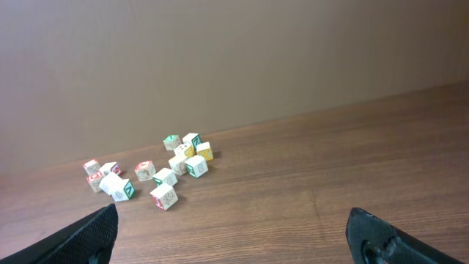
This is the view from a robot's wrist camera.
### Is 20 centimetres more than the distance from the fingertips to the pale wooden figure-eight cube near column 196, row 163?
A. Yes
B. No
B. No

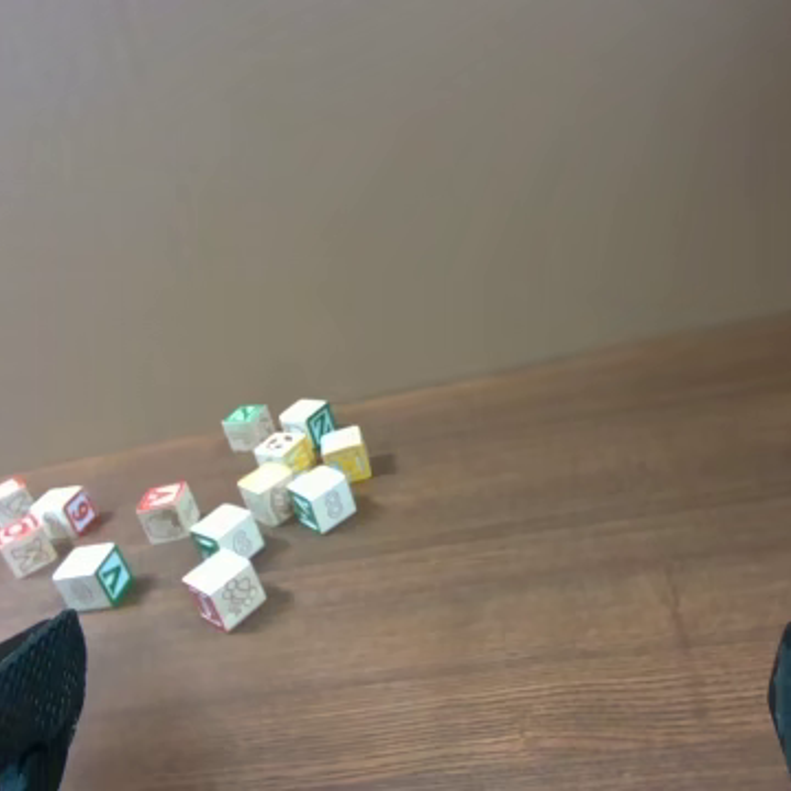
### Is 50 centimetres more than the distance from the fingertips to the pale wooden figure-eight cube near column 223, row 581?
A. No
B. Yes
B. Yes

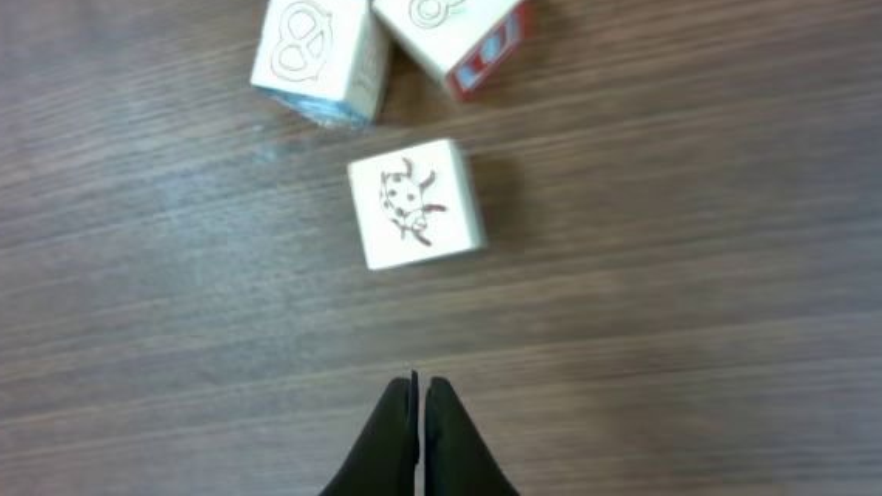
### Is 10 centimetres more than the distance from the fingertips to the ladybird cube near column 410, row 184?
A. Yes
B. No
A. Yes

